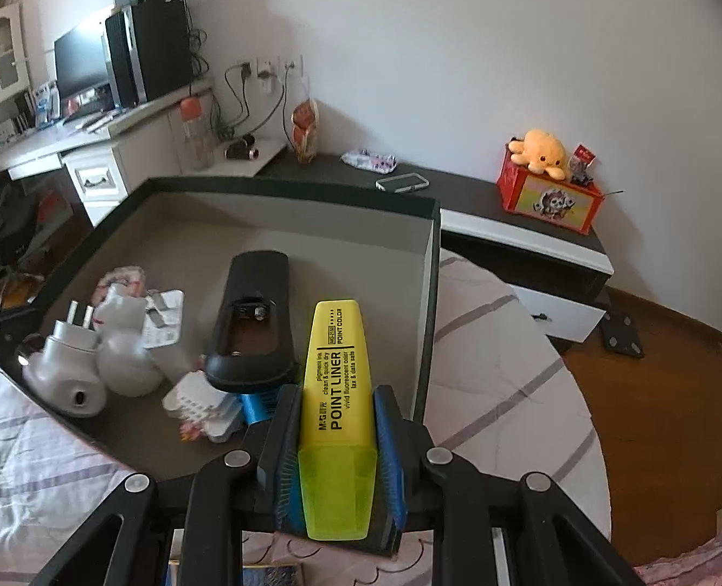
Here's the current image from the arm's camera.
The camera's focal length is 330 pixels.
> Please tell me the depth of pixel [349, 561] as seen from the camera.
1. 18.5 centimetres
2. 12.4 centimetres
2
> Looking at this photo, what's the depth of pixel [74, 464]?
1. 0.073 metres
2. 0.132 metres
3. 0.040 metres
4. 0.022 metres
2
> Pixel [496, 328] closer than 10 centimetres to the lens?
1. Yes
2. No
2
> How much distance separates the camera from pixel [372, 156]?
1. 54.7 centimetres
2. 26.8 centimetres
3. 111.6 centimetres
3
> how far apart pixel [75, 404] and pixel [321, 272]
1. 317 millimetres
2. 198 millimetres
2
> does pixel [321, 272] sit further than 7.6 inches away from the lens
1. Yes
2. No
1
